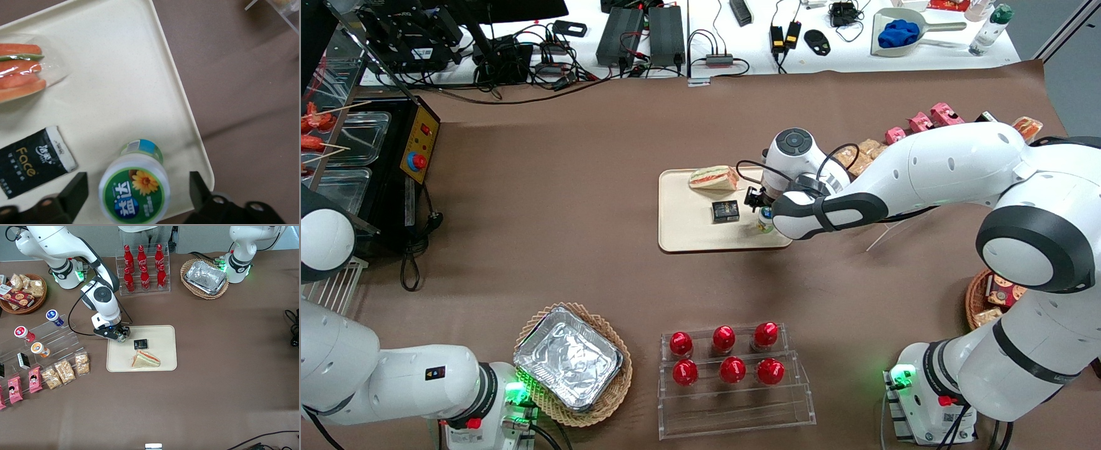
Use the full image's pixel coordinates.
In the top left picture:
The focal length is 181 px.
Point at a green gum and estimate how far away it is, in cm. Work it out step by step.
Location: (134, 189)
Opposite edges: (100, 181), (167, 181)
Span in the image = 167 - 100 = 67 px
Physical span: about 5.2 cm
Distance from the camera = focal length * physical span / span in the image = 181 * 5.2 / 67 = 14.0 cm
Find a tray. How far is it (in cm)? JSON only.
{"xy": [117, 84], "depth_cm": 20.7}
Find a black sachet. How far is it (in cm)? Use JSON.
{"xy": [32, 161], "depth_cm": 18.5}
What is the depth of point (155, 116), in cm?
20.9
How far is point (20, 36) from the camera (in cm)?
20.3
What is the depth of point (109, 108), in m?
0.209
